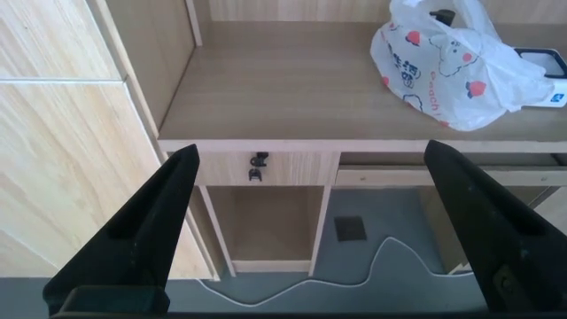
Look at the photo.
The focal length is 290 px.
From the viewpoint of this photo, the point at (14, 136) is 474 millimeters away.
Between the point at (321, 138) and the point at (486, 256), the object deeper in the scene is the point at (321, 138).
Along the camera's viewing axis, the point at (188, 294) is 962 millimeters out.
The actual distance between the point at (14, 136) and the point at (539, 32) is close to 1171 millimeters.
Relative to the camera, the point at (539, 32) sits at a depth of 775 millimeters.
